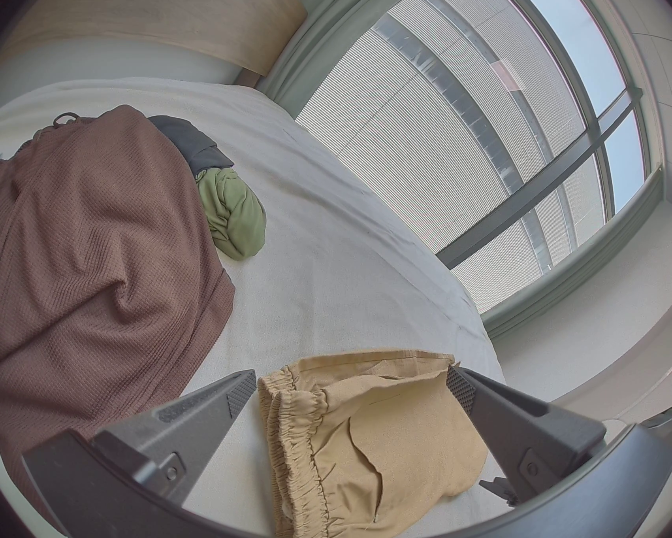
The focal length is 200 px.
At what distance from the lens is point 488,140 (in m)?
0.922

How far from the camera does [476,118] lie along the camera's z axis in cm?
86.1

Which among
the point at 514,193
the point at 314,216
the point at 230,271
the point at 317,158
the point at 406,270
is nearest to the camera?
the point at 230,271

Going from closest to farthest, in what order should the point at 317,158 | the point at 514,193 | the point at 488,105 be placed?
the point at 317,158 < the point at 488,105 < the point at 514,193

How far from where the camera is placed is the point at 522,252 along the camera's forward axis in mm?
1205

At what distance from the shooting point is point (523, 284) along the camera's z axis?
4.433 ft

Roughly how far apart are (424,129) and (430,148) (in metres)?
0.118

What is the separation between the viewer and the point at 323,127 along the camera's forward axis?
1.002 m

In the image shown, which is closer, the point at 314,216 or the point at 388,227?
the point at 314,216

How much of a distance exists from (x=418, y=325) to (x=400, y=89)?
3.833ft

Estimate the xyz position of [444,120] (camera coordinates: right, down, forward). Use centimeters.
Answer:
(60.0, -84.3, 90.5)

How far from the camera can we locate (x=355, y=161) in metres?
1.113

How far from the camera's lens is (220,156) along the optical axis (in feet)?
0.815

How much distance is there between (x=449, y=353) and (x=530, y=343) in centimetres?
171.7

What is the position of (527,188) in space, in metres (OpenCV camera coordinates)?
(1.298, -0.557, 1.000)

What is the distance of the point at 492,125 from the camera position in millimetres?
859

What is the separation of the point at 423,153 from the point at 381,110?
35.0 centimetres

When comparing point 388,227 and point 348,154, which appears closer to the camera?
point 388,227

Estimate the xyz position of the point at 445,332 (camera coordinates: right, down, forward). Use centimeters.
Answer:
(33.0, 19.3, 55.5)

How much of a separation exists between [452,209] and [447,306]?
2.690ft

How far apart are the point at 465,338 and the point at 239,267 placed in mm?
786

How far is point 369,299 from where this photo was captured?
0.379 meters

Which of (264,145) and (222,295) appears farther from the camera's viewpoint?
(264,145)
